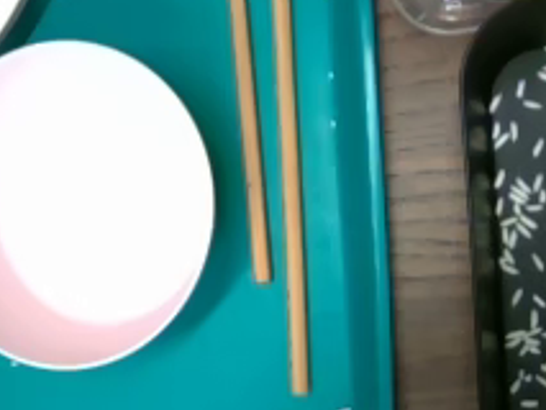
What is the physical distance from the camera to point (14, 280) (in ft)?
1.09

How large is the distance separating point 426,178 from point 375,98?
0.118 ft

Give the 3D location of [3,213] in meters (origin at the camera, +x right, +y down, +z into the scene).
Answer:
(-0.113, 0.003, 0.339)

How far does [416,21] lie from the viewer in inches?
12.44

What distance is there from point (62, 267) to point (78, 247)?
1.1cm

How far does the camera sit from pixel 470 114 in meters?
0.31

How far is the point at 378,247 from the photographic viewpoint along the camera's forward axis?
0.31 meters

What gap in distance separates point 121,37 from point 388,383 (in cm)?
17.1

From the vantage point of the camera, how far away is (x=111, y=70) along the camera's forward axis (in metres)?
0.32

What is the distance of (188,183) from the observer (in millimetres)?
328

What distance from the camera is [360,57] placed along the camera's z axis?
0.32 meters

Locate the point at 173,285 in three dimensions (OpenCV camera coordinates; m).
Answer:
(-0.039, 0.032, 0.325)

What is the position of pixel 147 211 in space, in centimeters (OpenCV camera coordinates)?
(-5.1, 0.3, 33.3)

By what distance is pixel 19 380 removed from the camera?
35.0cm

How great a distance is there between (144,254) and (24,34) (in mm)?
109

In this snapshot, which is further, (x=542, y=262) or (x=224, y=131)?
(x=224, y=131)

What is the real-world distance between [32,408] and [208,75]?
0.16 metres

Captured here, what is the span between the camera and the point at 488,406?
311mm

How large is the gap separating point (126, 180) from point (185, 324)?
0.06 meters
